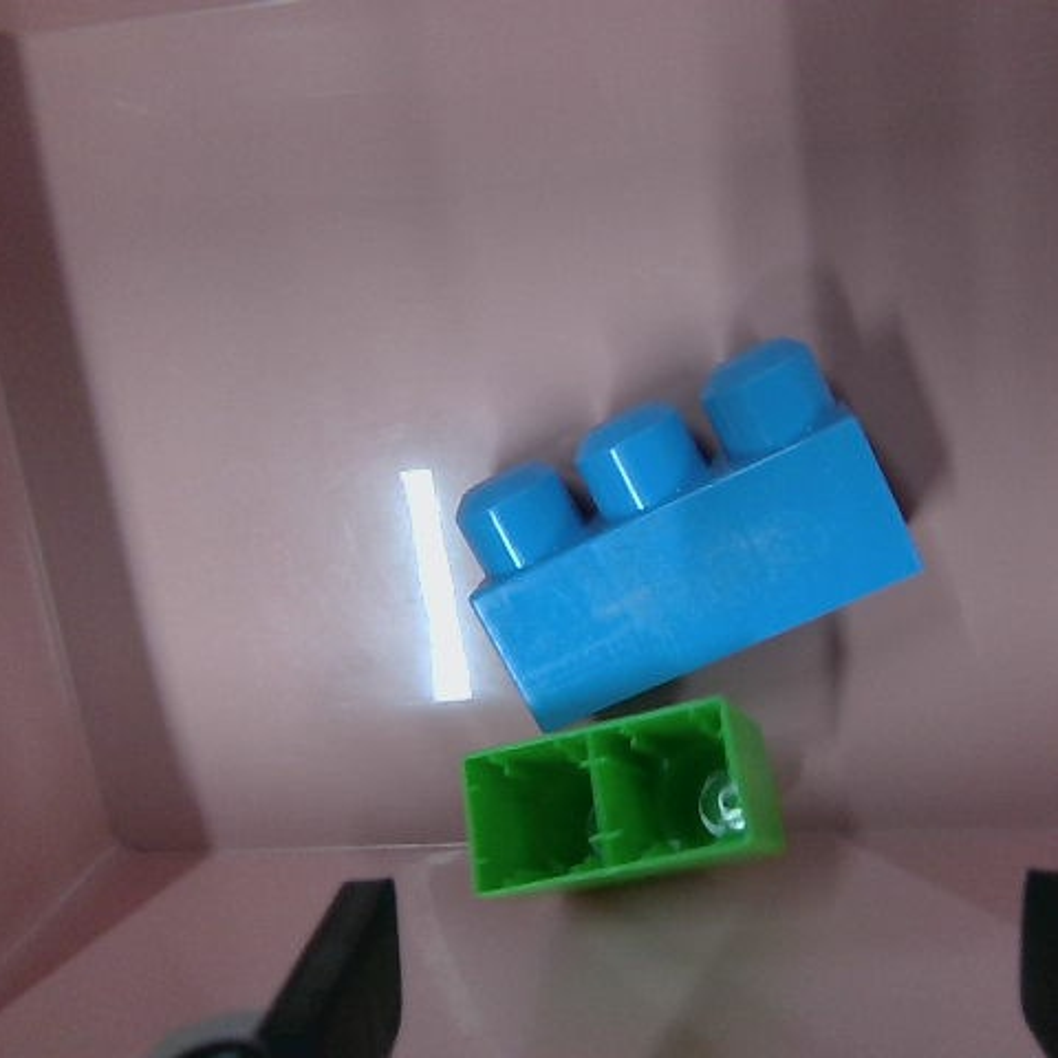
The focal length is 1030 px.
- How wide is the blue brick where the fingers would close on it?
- 2.3 inches
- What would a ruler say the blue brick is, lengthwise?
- 3.8 inches
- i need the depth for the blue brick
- 9.0 inches
